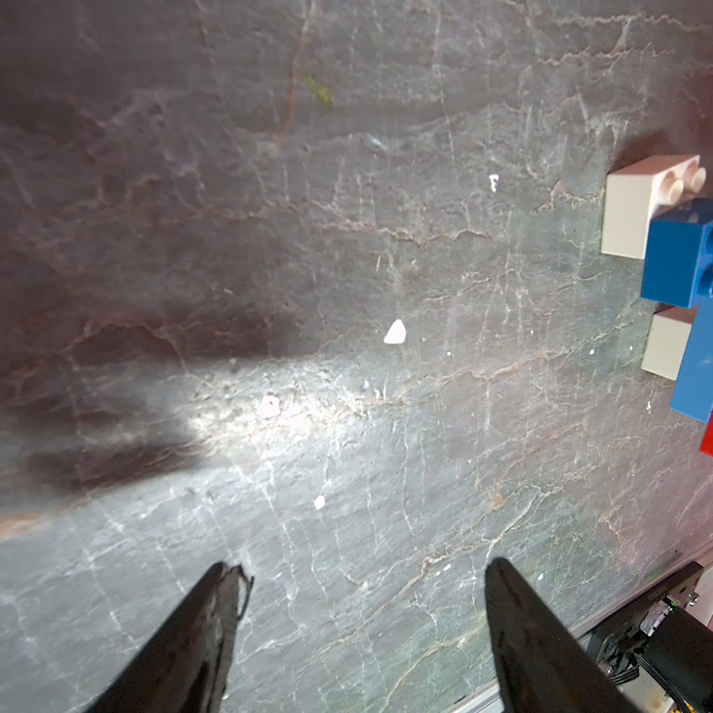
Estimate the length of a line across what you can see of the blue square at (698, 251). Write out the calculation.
Physical size ≈ 4.1 cm
Edges: (691, 306), (706, 198)
Apparent size = sqrt((706 - 691)^2 + (306 - 198)^2) = 109 px
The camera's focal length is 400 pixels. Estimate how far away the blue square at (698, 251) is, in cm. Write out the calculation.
Depth = focal length * physical size / apparent size = 400 * 4.1 / 109 = 15.0 cm
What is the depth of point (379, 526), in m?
0.167
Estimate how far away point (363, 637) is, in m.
0.186
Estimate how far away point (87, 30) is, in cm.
7.8
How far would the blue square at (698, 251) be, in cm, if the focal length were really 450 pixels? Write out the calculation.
Depth = focal length * physical size / apparent size = 450 * 4.1 / 109 = 16.9 cm
